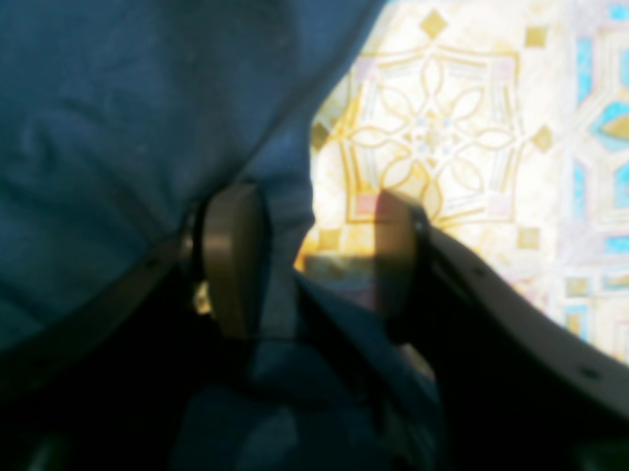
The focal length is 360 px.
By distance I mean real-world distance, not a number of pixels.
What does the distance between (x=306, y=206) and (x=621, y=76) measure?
11.0 centimetres

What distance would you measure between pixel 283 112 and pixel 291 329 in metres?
0.062

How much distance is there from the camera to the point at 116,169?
0.335 ft

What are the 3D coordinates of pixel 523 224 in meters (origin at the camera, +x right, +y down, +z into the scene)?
(0.068, -0.004, 0.117)

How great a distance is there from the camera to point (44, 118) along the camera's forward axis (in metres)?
0.100

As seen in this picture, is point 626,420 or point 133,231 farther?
point 133,231

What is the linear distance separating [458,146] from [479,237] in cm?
3.0

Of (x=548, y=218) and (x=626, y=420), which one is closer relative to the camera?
(x=626, y=420)

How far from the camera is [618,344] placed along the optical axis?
12.0 centimetres

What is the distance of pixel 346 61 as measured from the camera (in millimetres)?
109

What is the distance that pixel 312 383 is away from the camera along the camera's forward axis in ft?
0.340

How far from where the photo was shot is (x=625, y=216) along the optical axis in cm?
11.8

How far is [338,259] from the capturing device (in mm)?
111

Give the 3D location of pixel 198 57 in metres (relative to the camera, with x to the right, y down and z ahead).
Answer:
(-0.033, -0.050, 0.101)

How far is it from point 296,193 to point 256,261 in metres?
0.024

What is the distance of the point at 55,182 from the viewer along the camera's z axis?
0.330 feet

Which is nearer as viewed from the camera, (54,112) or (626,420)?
(626,420)

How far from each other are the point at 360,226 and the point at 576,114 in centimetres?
7.8

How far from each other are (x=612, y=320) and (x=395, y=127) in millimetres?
97

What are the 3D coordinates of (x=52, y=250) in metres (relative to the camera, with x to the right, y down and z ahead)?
(-0.075, 0.004, 0.101)

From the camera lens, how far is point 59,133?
100mm
